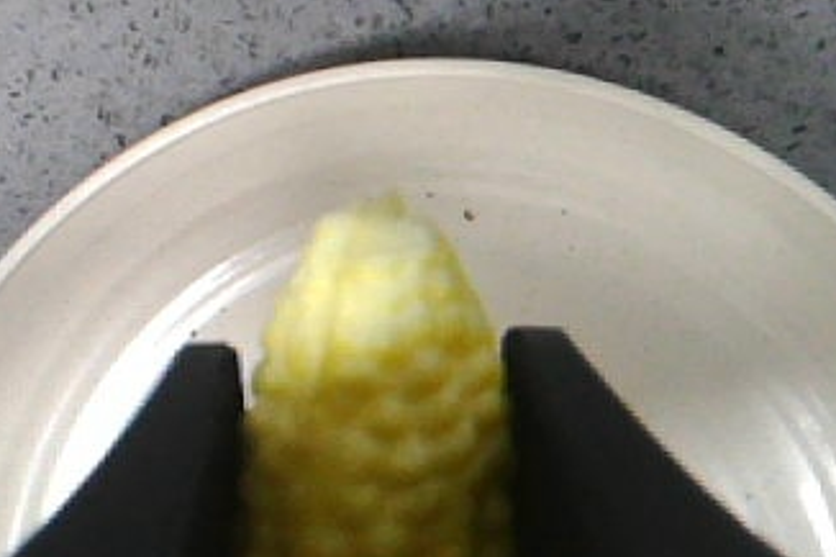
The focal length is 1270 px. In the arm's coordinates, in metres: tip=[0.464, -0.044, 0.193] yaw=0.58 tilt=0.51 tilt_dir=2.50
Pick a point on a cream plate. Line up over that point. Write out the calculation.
Cream plate: at (783, 350)
Going straight down, the gripper lands at: (370, 420)
Error right in the image: about 0.054 m
Error up in the image: about -0.002 m
Image right, in the arm's axes = (cos(yaw), sin(yaw)) = (cos(0.58), sin(0.58)) = (0.836, 0.548)
Image up, in the arm's axes = (-sin(yaw), cos(yaw)) = (-0.548, 0.836)
Move = error right * image right + error up * image up = 0.054 * (0.836, 0.548) + (-0.002) * (-0.548, 0.836) = (0.046, 0.028) m
Target = tip + move = (0.464, -0.044) + (0.046, 0.028) = (0.510, -0.016) m
Distance to move = sqrt(0.046^2 + 0.028^2) = 0.054 m
Lined up to begin with (within 0.02 m)? 0.054 >= 0.02, so no
